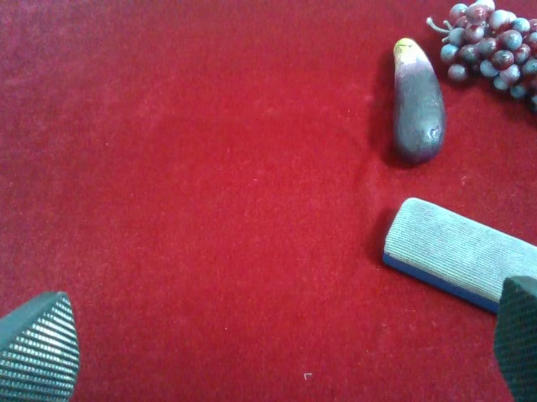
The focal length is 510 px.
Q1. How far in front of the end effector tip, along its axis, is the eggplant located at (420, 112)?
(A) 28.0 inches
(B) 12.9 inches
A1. B

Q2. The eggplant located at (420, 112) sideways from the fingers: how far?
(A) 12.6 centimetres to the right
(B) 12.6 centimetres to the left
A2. A

